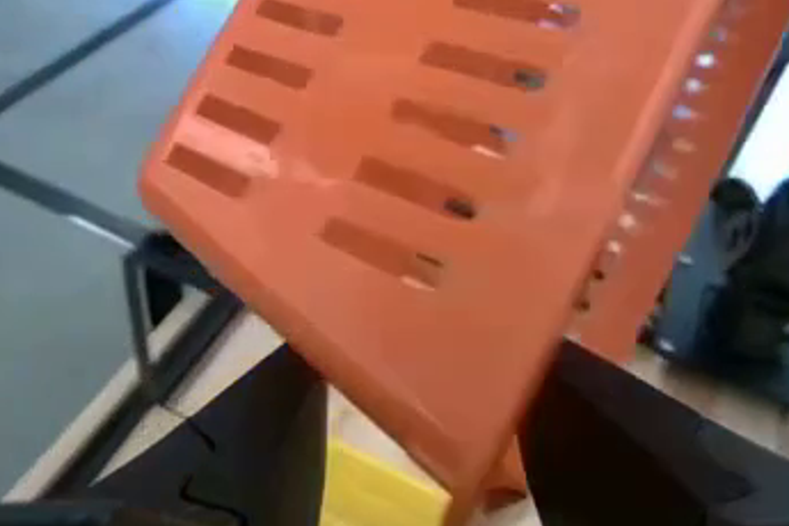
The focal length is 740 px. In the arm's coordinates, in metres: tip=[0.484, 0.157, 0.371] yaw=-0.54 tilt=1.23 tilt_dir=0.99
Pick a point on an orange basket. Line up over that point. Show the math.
Orange basket: pixel (442, 152)
Spot straight below the gripper: (418, 360)
Offset right in the image ≈ -0.001 m
Offset up in the image ≈ 0.008 m
Image right, in the arm's axes = (cos(yaw), sin(yaw)) = (cos(-0.54), sin(-0.54)) = (0.858, -0.514)
Image up, in the arm's axes = (-sin(yaw), cos(yaw)) = (0.514, 0.858)
Move = offset right × image right + offset up × image up = -0.001 × (0.858, -0.514) + 0.008 × (0.514, 0.858) = (0.003, 0.007) m
New position = tip + move = (0.484, 0.157) + (0.003, 0.007) = (0.487, 0.164) m
Distance to move = √(0.003² + 0.007²) = 0.008 m
Lined up before moving (within 0.02 m)? 0.008 < 0.02, so yes
